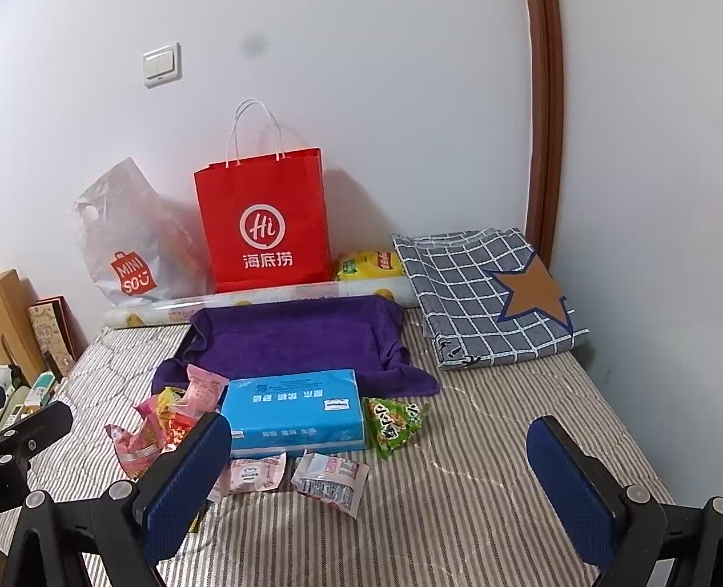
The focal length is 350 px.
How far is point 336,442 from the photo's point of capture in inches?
13.88

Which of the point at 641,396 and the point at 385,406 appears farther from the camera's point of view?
the point at 641,396

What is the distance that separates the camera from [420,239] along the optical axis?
2.260ft

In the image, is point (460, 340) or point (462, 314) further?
point (462, 314)

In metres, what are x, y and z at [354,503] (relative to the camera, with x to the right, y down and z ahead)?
(-0.009, 0.202, 0.297)

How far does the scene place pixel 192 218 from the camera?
2.313 ft

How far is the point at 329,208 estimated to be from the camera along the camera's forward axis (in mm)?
722

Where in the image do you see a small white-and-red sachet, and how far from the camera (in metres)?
[328, 479], 0.310 metres

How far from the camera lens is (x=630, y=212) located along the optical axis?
444 mm

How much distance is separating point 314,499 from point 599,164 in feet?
2.258

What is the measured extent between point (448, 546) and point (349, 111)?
0.712 m

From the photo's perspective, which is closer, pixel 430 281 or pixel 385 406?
pixel 385 406

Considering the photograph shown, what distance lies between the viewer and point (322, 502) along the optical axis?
30.5cm

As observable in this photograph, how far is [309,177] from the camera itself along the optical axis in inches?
22.23

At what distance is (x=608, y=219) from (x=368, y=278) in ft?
1.522

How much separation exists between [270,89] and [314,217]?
0.960ft

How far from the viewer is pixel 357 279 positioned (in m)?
0.635

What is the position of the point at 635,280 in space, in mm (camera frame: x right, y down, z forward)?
(447, -30, 450)
